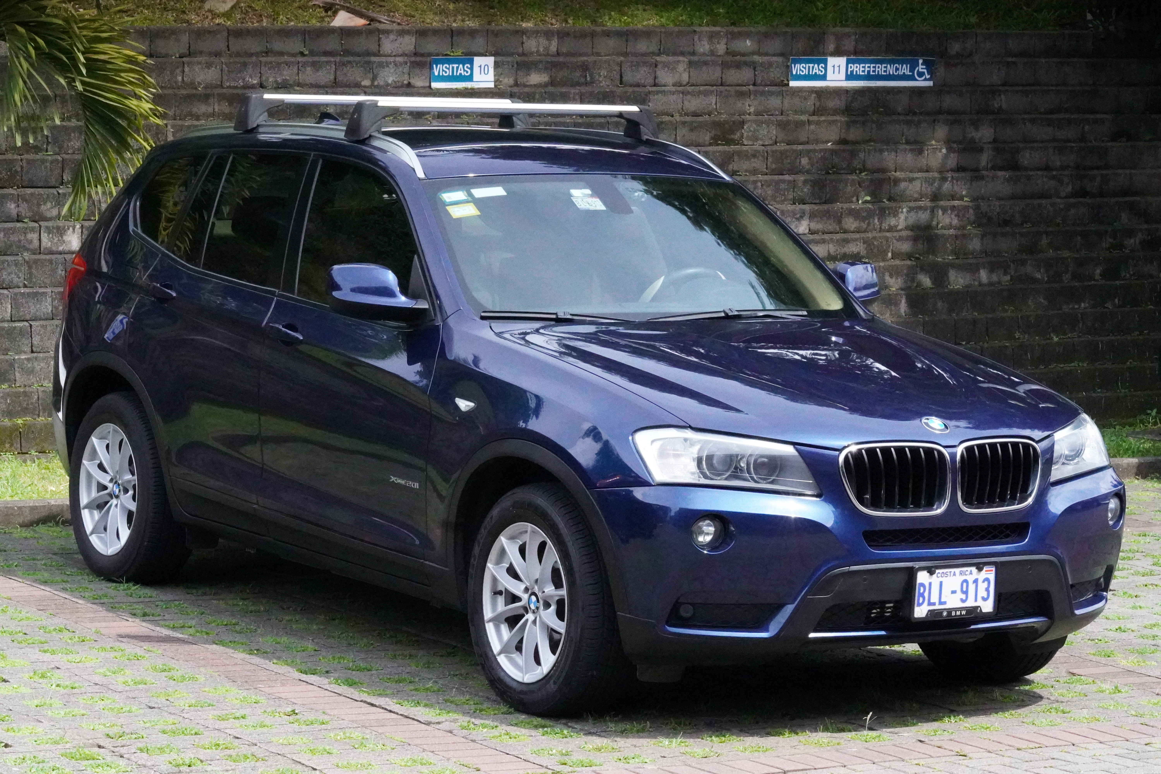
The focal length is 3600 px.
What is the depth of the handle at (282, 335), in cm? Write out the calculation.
Endpoints: (268, 332), (302, 336)
Real size ≈ 11.4 cm
Apparent size = √((302 − 268)² + (336 − 332)²) = 34 px
Distance from the camera = focal length × real size / apparent size = 3600 × 11.4 / 34 = 1207.1 cm
